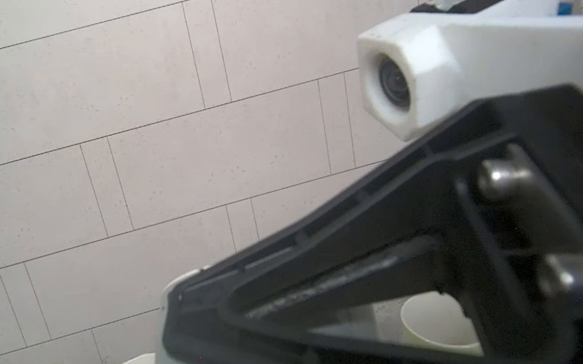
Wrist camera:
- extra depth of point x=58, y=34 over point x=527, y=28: 32.6 centimetres
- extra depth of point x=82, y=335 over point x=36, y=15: 12.2 centimetres
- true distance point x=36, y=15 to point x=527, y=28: 50.8 centimetres
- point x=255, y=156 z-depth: 56.5 centimetres
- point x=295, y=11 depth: 52.9 centimetres
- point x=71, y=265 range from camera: 51.8 centimetres
